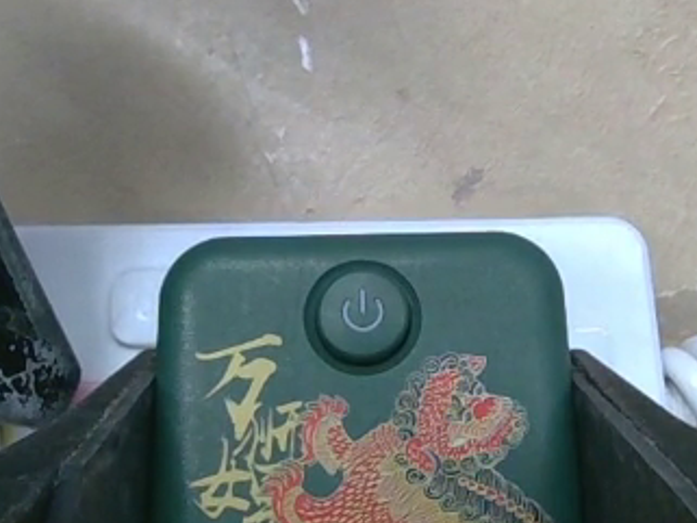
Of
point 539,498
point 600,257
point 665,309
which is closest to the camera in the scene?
point 539,498

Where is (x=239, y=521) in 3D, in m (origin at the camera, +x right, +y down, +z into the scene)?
(-0.013, 0.032, 0.120)

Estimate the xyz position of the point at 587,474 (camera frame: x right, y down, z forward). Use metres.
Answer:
(0.032, 0.029, 0.127)

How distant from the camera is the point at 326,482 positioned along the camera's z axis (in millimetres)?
121

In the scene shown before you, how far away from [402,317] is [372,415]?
13 mm

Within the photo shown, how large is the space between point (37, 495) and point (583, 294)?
13.1 cm

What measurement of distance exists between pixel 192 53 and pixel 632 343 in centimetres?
12.8

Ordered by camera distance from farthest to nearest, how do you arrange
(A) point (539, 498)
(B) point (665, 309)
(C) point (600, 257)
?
1. (B) point (665, 309)
2. (C) point (600, 257)
3. (A) point (539, 498)

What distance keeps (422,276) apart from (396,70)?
11.9 cm

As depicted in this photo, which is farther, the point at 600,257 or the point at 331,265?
the point at 600,257

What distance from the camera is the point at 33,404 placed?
0.172 meters

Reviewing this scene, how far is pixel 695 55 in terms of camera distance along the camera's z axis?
9.49 inches

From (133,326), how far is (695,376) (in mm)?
113

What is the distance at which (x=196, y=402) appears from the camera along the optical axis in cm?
12.4

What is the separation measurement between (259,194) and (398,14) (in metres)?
0.061

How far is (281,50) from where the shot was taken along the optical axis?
0.237 metres

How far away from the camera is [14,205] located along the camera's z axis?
0.224 meters

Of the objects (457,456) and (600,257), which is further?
(600,257)

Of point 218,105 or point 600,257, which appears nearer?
point 600,257

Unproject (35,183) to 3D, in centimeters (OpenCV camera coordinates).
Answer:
(-7.4, -1.9, 22.6)

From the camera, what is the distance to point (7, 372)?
0.166 m

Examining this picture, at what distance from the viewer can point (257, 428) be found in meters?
0.123

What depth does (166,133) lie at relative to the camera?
0.755ft
